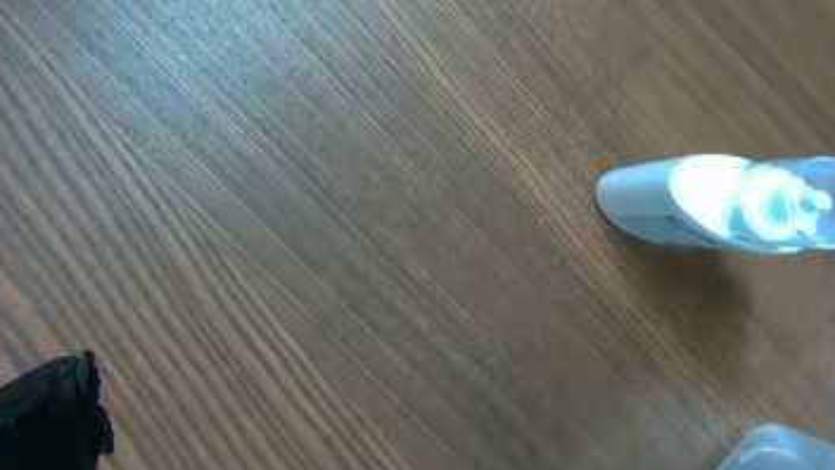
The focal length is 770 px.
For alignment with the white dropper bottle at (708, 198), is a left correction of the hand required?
No
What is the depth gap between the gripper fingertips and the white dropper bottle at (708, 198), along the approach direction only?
6.7in from the fingertips.
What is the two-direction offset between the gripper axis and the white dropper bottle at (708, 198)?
It's 3.3in right and 3.0in down.
